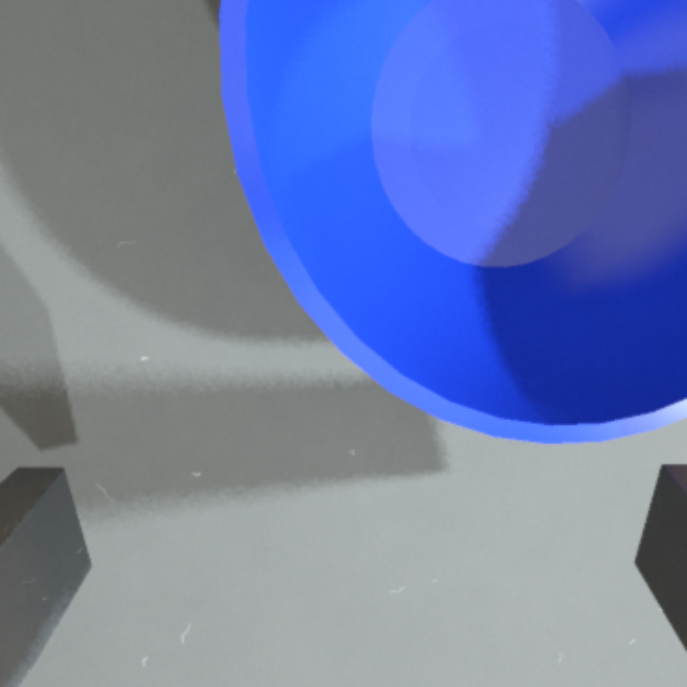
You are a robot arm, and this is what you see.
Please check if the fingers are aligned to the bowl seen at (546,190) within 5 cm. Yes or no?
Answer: no
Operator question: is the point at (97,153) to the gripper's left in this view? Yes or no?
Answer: yes
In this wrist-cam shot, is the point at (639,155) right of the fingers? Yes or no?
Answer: yes
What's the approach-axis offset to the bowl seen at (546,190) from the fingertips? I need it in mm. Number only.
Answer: 40
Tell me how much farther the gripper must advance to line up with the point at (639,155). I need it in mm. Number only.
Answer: 42
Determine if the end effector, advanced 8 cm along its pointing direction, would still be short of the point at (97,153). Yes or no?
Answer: no
